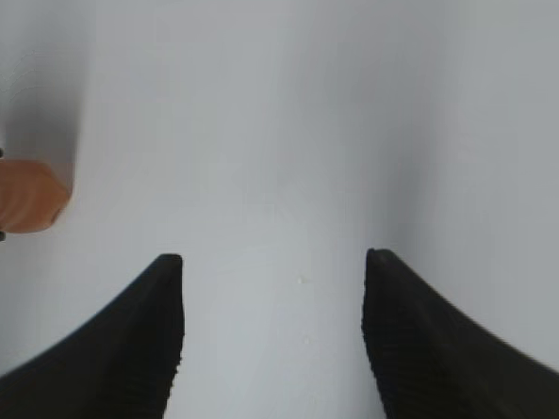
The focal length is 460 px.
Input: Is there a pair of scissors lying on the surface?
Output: No, there are no scissors in view.
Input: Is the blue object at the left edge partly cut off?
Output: It's partly cut off, but it's orange-brown, not blue.
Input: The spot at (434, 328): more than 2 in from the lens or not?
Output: Yes
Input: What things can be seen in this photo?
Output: An orange-brown object at the left edge, two dark gripper fingers at the bottom, and a pale surface.
